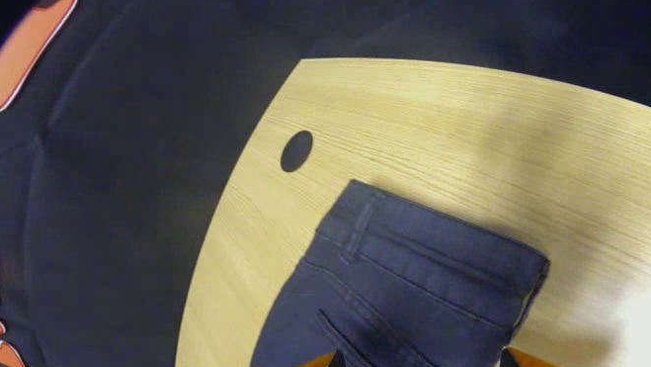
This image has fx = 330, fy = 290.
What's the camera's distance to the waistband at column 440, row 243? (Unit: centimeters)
20.8 centimetres.
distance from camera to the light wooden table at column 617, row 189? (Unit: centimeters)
14.0 centimetres.
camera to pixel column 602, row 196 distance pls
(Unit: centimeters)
14.7 centimetres.
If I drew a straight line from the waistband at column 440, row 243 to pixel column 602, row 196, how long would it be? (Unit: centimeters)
12.0 centimetres.
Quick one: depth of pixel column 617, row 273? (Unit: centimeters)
12.2 centimetres.
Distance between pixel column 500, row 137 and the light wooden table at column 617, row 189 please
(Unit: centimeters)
10.3 centimetres.
